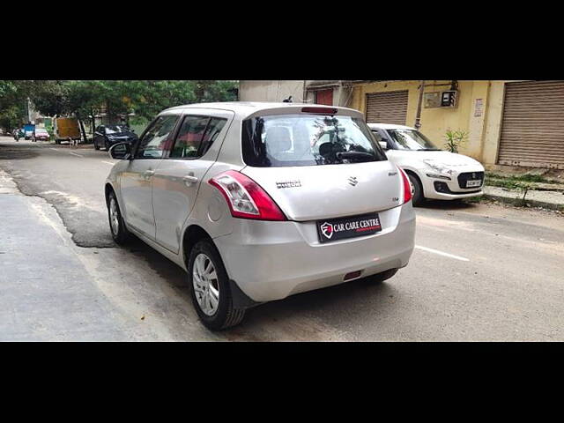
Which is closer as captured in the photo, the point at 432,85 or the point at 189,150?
the point at 189,150

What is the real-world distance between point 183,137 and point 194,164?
50 cm

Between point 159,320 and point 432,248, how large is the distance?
11.9 ft

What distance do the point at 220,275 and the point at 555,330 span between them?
8.53 ft

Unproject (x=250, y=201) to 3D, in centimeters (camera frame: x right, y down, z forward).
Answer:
(-21, -7, 312)

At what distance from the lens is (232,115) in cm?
364

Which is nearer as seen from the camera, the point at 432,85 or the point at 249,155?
the point at 249,155

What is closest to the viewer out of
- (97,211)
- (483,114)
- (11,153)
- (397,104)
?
(97,211)

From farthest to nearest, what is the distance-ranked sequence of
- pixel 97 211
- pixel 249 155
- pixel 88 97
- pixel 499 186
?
1. pixel 88 97
2. pixel 499 186
3. pixel 97 211
4. pixel 249 155

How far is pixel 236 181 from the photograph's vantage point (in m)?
3.22

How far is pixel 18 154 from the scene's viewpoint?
73.2 ft

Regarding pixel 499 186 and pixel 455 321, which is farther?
pixel 499 186

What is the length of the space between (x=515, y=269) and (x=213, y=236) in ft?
11.6

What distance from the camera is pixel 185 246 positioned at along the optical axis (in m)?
3.82

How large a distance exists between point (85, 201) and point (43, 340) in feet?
19.4

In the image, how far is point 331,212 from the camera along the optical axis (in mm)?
3295

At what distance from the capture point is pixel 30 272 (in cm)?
480

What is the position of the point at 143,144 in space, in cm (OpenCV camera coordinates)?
(-147, -72, 500)

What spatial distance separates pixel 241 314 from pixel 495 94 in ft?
42.4

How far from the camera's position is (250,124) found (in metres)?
3.49

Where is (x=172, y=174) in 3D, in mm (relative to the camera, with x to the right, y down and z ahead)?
(-942, -314, 4043)

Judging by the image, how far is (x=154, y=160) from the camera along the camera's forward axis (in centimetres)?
454

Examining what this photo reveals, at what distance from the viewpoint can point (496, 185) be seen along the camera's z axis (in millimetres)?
11406
